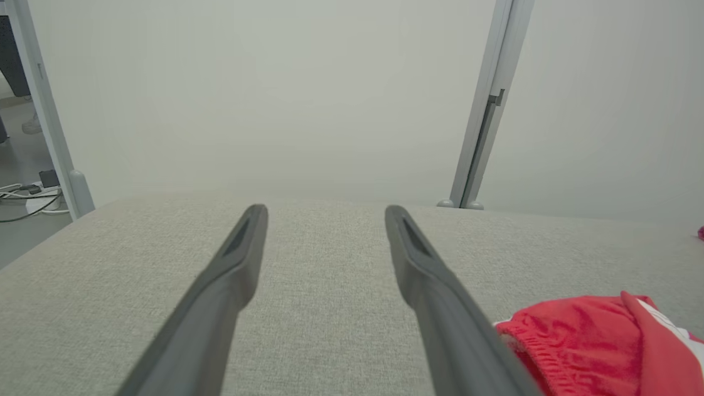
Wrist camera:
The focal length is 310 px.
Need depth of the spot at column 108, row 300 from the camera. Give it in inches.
Maybe 10.1in.
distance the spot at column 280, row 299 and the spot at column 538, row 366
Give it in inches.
Roughly 7.6in in a straight line.
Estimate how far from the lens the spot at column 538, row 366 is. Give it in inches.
The depth is 7.3in.
